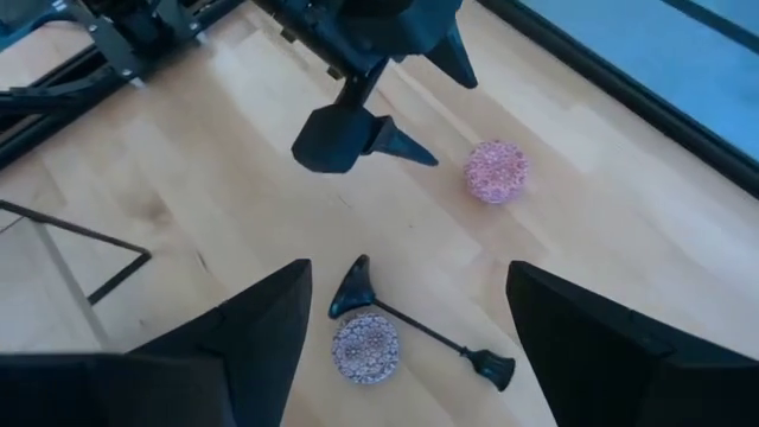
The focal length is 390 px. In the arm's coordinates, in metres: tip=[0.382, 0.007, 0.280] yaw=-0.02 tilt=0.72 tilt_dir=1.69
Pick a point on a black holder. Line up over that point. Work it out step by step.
Black holder: at (408, 323)
Where the gripper would land: (425, 331)
Offset right in the image ≈ -0.016 m
Offset up in the image ≈ 0.008 m
Image right, in the arm's axes = (cos(yaw), sin(yaw)) = (cos(-0.02), sin(-0.02)) = (1.000, -0.020)
Image up, in the arm's axes = (-sin(yaw), cos(yaw)) = (0.020, 1.000)
Move = offset right * image right + offset up * image up = -0.016 * (1.000, -0.020) + 0.008 * (0.020, 1.000) = (-0.016, 0.008) m
New position = tip + move = (0.382, 0.007) + (-0.016, 0.008) = (0.366, 0.015) m
Length of the move = sqrt((-0.016)^2 + 0.008^2) = 0.018 m
Lined up already (within 0.02 m)? 0.018 < 0.02, so yes
